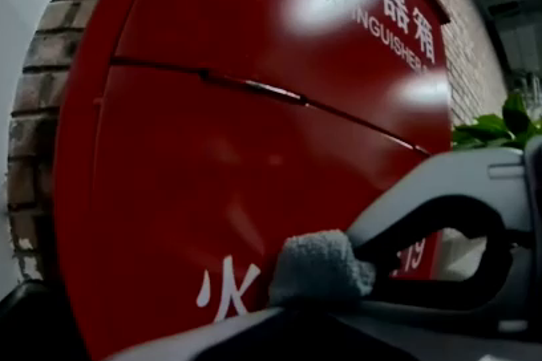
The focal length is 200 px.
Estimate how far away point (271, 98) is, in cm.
8.8
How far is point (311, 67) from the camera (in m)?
0.10
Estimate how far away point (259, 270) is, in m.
0.10
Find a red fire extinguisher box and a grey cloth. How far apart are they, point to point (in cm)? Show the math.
Red fire extinguisher box: pixel (258, 82), depth ≈ 8.4 cm
Grey cloth: pixel (319, 266), depth ≈ 8.4 cm
Difference in the image plane ≈ 8.8 cm
Depth difference = 8.4 - 8.4 = 0.0 cm
Straight-line distance = √(difference in the image plane² + depth difference²) = √(8.8² + 0.0²) = 8.8 cm
